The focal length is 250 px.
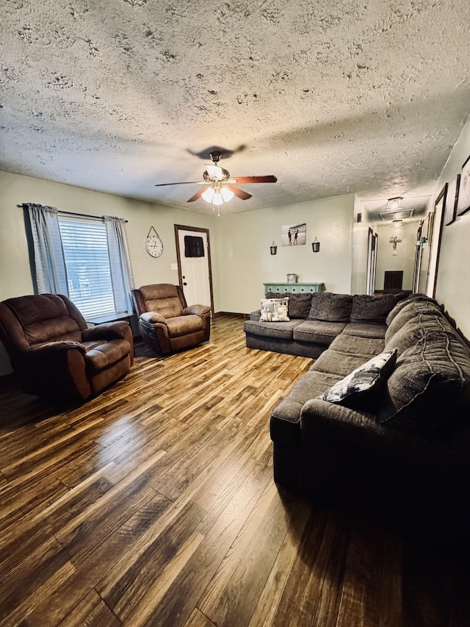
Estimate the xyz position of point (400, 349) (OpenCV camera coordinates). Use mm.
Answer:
(1178, 256, 1799)

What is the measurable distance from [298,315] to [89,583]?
3556 mm

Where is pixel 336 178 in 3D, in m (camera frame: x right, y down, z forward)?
(1.53, -2.02, 3.80)

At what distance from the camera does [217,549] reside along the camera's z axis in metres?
1.20

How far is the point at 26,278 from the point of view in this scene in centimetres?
334

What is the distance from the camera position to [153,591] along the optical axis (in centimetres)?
105

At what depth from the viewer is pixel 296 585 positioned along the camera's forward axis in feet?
3.44

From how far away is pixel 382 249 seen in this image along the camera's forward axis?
955 cm

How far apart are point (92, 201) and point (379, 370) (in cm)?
447

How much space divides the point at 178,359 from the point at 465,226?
346 cm

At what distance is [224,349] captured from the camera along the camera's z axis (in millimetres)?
4043

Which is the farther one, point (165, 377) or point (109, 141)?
point (165, 377)

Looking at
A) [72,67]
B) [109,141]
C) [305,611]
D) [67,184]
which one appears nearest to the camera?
[305,611]

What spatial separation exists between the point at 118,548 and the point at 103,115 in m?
2.86

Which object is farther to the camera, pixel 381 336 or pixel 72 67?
pixel 381 336

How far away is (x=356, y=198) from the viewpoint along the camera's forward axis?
4.81 m

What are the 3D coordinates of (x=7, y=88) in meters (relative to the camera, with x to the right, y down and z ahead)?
(-1.50, -1.48, 1.67)

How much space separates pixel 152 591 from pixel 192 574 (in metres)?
0.17

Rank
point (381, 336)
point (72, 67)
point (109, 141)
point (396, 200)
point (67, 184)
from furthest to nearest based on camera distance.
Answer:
point (396, 200) > point (67, 184) > point (381, 336) > point (109, 141) > point (72, 67)

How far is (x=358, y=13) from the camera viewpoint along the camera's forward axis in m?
1.25

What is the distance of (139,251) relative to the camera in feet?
15.3

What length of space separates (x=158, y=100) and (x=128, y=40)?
0.50 metres

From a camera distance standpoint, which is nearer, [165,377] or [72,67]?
[72,67]
